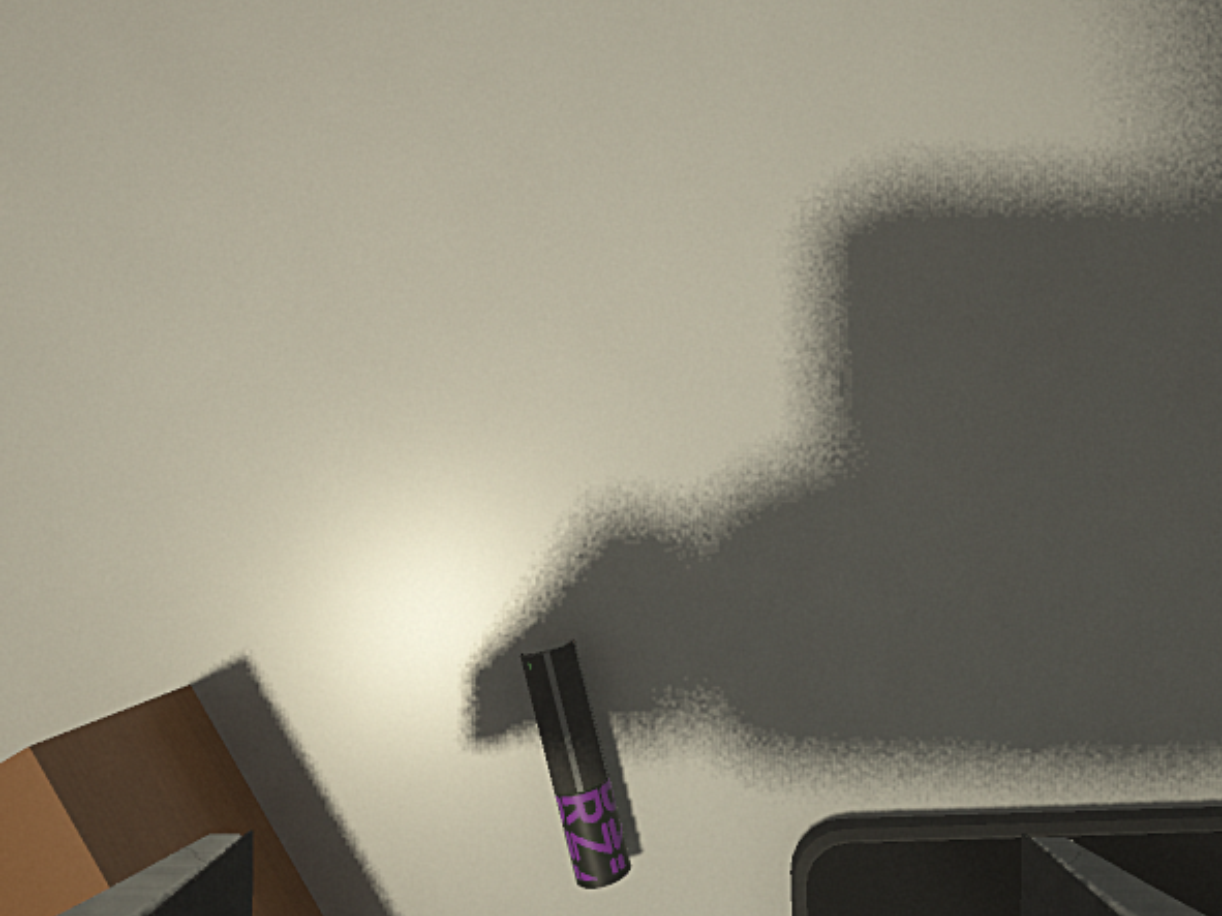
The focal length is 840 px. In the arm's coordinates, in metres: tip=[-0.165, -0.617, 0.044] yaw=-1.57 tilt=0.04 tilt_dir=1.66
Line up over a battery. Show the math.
Battery: pixel (575, 764)
Where the gripper would land: (653, 753)
Error right in the image ≈ -0.013 m
Error up in the image ≈ 0.001 m
Image right, in the arm's axes = (cos(yaw), sin(yaw)) = (cos(-1.57), sin(-1.57)) = (0.001, -1.000)
Image up, in the arm's axes = (-sin(yaw), cos(yaw)) = (1.000, 0.001)
Move = error right * image right + error up * image up = -0.013 * (0.001, -1.000) + 0.001 * (1.000, 0.001) = (0.001, 0.013) m
Goal = tip + move = (-0.165, -0.617) + (0.001, 0.013) = (-0.164, -0.604) m
Length of the move = sqrt(0.001^2 + 0.013^2) = 0.013 m
Lined up before the move (within 0.02 m)? 0.013 < 0.02, so yes
